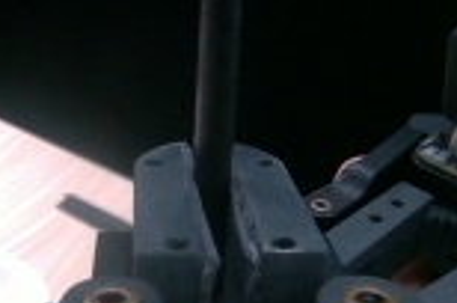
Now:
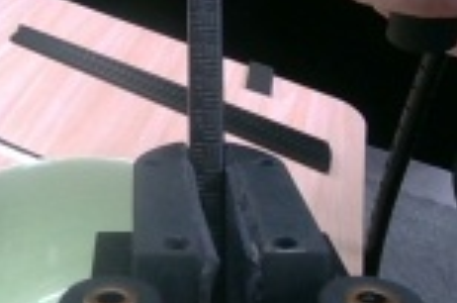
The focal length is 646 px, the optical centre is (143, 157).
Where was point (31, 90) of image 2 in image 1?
[73, 255]
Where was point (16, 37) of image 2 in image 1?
[62, 205]
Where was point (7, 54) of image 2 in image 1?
[53, 221]
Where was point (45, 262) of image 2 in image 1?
out of view
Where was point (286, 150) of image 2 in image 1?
out of view
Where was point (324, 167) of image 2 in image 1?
out of view
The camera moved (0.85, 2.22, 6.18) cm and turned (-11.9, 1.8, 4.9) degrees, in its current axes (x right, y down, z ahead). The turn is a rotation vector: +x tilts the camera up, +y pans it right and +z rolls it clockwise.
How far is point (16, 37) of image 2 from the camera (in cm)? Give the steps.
Match in image 1: (62, 205)
Lens distortion: small
Corrected for the turn = (62, 205) rotated by (11.9, -1.8, -4.9) degrees = (39, 78)
Disparity in y = 78 - 37 = 41 px
Pixels from centre = 78 - 157 = -79 px
Depth = (focal length * move down - pixels from centre * move ahead) / disparity = (646 * 2.22 - (-79) * 6.18) / 41 = (1434.12 - (-488.22)) / 41 = 1922.34 / 41 = 46.9 cm
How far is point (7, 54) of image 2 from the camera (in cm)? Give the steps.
Match in image 1: (53, 221)
Lens distortion: small
Corrected for the turn = (53, 221) rotated by (11.9, -1.8, -4.9) degrees = (32, 95)
Disparity in y = 95 - 54 = 41 px
Pixels from centre = 95 - 157 = -62 px
Depth = (focal length * move down - pixels from centre * move ahead) / disparity = (646 * 2.22 - (-62) * 6.18) / 41 = (1434.12 - (-383.16)) / 41 = 1817.28 / 41 = 44.3 cm
